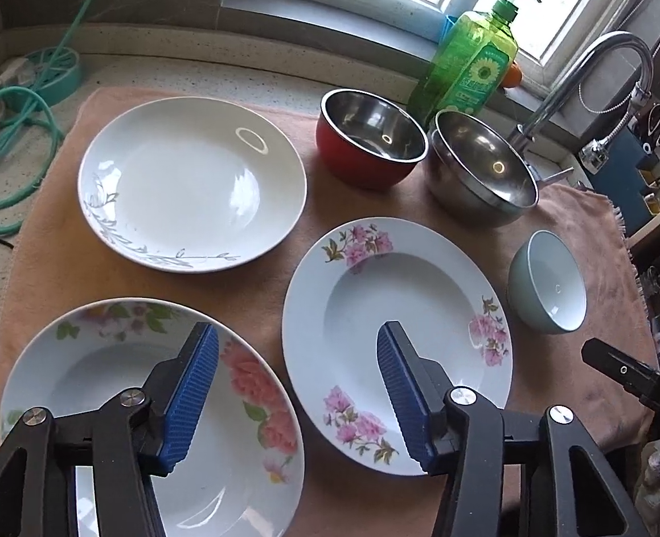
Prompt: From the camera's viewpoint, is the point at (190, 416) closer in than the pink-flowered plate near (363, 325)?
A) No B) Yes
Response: B

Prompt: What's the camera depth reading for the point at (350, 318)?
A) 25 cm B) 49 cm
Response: A

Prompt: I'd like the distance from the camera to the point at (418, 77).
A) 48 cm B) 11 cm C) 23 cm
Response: A

